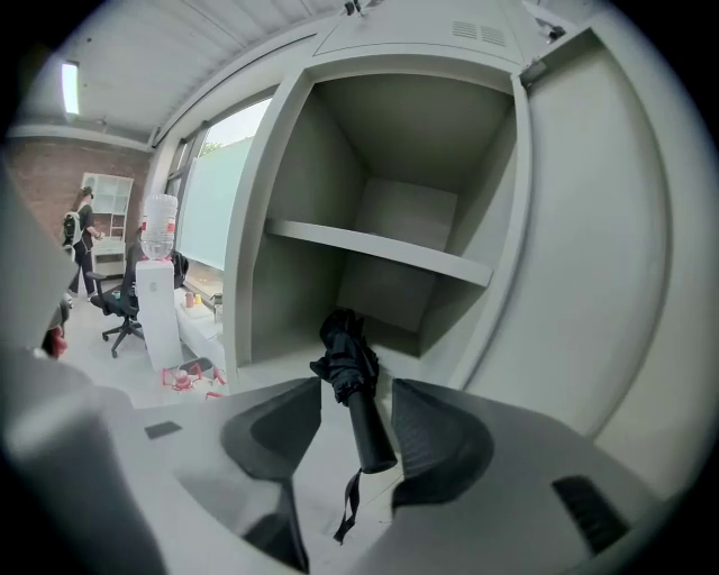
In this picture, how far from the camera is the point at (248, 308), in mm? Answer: 194 mm.
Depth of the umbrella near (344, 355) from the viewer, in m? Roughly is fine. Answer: 0.21 m.
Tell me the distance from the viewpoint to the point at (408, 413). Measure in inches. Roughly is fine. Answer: 3 in.
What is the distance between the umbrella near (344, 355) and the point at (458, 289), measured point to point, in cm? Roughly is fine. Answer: 20 cm.
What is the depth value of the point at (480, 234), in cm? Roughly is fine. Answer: 20 cm.
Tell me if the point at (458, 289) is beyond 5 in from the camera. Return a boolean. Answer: True
